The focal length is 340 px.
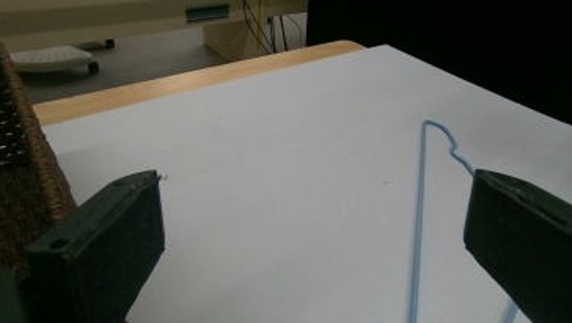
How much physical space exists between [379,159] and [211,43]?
6.366ft

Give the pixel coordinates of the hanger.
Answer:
[418, 235]

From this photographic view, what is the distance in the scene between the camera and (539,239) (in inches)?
2.71

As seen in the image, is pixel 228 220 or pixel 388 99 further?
pixel 388 99

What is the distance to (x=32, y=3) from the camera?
42.05 inches

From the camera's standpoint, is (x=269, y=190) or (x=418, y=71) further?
(x=418, y=71)

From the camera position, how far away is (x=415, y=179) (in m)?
0.370

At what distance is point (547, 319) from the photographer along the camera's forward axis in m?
0.068

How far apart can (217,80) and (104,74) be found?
1.400m

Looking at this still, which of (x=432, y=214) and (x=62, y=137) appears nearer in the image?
(x=432, y=214)

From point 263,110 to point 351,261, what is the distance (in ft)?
0.791

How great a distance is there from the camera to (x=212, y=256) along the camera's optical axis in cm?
26.6

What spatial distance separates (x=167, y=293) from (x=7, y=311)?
0.669 ft

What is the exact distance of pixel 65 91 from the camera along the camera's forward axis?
148.1 cm

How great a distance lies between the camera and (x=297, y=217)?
30.9 centimetres

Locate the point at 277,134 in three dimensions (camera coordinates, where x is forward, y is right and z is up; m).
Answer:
(0.409, -0.011, 0.033)

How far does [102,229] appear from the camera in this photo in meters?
0.064

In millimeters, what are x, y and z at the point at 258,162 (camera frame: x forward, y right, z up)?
(364, -30, -1)
